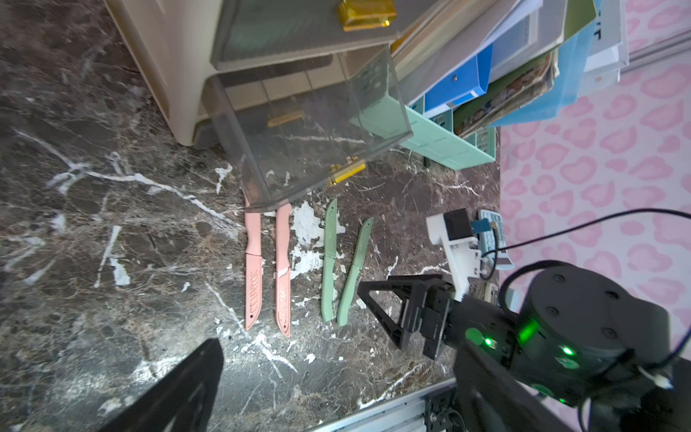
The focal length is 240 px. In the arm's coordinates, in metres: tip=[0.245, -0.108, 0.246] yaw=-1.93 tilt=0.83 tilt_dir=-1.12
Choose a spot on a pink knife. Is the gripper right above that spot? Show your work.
Pink knife: pixel (284, 236)
Going straight down, the gripper lands at: (217, 278)
Offset right in the picture ≈ 0.079 m
Offset up in the picture ≈ 0.046 m
Picture right, in the arm's axes = (cos(yaw), sin(yaw)) = (cos(-1.93), sin(-1.93)) = (-0.352, -0.936)
Picture up, in the arm's axes = (-sin(yaw), cos(yaw)) = (0.936, -0.352)
Move = offset right × picture right + offset up × picture up = 0.079 × (-0.352, -0.936) + 0.046 × (0.936, -0.352) = (0.015, -0.090) m
Goal = tip + move = (0.245, -0.108) + (0.015, -0.090) = (0.260, -0.198) m
Distance to move = √(0.015² + (-0.090)²) = 0.091 m
Lined up (within 0.02 m)? 0.091 ≥ 0.02, so no
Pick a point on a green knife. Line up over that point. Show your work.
Green knife: pixel (365, 230)
Going straight down, the gripper lands at: (217, 278)
Offset right in the picture ≈ 0.223 m
Offset up in the picture ≈ 0.055 m
Picture right, in the arm's axes = (cos(yaw), sin(yaw)) = (cos(-1.93), sin(-1.93)) = (-0.352, -0.936)
Picture up, in the arm's axes = (-sin(yaw), cos(yaw)) = (0.936, -0.352)
Move = offset right × picture right + offset up × picture up = 0.223 × (-0.352, -0.936) + 0.055 × (0.936, -0.352) = (-0.027, -0.228) m
Goal = tip + move = (0.245, -0.108) + (-0.027, -0.228) = (0.218, -0.336) m
Distance to move = √((-0.027)² + (-0.228)²) = 0.230 m
Already lined up (within 0.02 m)? 0.230 ≥ 0.02, so no
